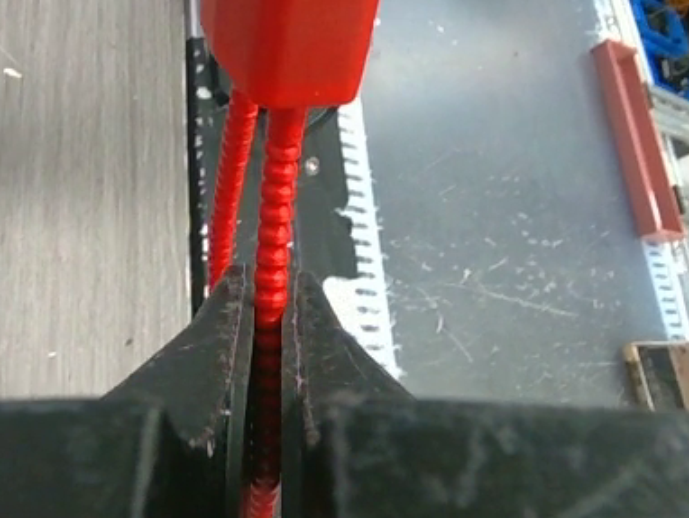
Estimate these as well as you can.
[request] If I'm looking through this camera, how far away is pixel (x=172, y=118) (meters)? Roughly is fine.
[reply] It's roughly 0.38 meters from the lens.
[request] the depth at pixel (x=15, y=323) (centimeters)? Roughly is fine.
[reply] Depth: 30 centimeters.
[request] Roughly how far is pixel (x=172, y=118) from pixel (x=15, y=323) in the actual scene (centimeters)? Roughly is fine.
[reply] The distance is about 14 centimeters.
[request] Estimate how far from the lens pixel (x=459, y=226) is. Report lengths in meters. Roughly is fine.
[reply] Around 0.51 meters.
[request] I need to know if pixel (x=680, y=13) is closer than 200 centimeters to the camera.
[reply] no
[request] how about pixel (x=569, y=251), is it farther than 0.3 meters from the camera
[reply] yes
